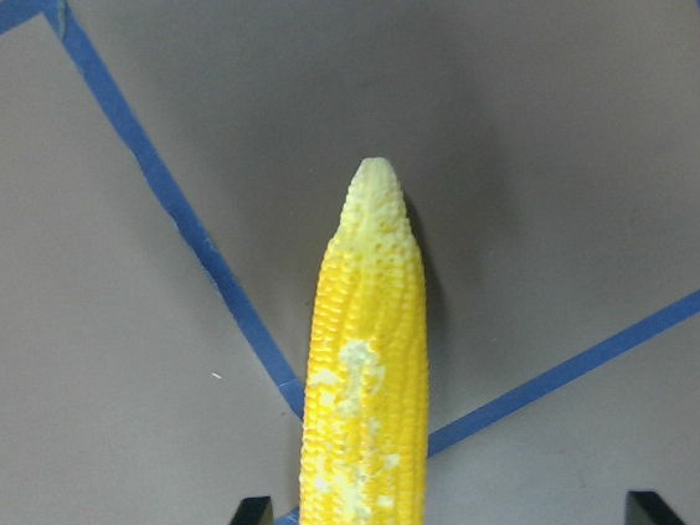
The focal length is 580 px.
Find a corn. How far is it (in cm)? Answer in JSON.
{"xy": [366, 410], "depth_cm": 21.4}
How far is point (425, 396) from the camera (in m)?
0.23
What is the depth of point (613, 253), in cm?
25.8
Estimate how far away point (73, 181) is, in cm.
23.4
